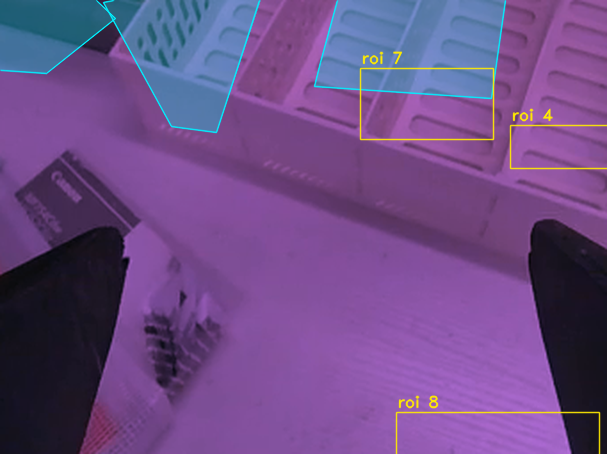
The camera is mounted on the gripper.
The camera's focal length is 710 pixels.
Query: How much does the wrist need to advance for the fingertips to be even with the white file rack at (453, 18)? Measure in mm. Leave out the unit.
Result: 338
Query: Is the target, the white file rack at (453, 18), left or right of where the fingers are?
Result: right
